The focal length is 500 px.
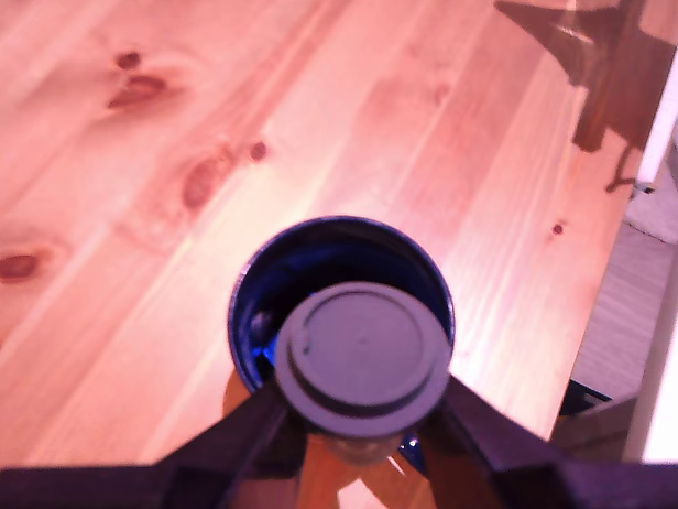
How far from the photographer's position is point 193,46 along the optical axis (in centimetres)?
33.3

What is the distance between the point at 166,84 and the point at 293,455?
28.0 centimetres

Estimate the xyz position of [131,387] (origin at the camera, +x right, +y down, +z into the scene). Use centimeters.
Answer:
(-10.5, 6.7, 25.3)

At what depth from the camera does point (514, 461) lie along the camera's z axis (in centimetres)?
7.9

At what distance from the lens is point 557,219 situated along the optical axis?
30.5cm

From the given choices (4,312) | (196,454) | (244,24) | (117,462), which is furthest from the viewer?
(244,24)

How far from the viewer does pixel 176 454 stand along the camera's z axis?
0.084 metres

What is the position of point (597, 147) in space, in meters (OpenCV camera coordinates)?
(0.167, -0.070, 0.327)

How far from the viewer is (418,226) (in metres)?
0.297

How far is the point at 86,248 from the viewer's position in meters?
0.278

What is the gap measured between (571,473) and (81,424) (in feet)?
0.820

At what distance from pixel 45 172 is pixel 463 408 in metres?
0.287

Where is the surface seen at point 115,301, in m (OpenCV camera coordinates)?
(-0.120, 0.025, 0.269)

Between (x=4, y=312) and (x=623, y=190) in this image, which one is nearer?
(x=4, y=312)

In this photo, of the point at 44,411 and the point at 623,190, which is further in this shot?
the point at 623,190

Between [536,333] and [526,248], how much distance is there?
5.1 cm

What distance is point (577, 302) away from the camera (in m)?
0.286

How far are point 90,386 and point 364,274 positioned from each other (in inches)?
5.92

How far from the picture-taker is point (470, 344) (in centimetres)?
27.3

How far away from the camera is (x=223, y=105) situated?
12.54 inches

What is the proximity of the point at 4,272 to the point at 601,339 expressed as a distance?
1.328 meters

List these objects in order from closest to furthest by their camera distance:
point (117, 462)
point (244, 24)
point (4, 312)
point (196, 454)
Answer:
1. point (196, 454)
2. point (117, 462)
3. point (4, 312)
4. point (244, 24)

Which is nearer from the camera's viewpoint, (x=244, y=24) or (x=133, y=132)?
(x=133, y=132)
